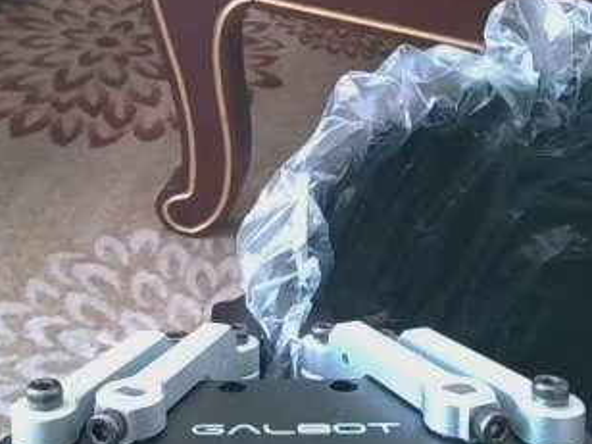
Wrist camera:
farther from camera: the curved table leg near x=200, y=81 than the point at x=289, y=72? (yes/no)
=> No.
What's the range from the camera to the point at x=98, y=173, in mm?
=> I'd estimate 964 millimetres.
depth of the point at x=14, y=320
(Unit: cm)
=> It's 77.0 centimetres away.
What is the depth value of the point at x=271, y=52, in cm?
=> It's 127.8 centimetres away.
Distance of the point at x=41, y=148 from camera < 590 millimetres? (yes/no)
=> No.
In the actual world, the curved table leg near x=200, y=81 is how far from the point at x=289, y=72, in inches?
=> 19.1 inches or so.
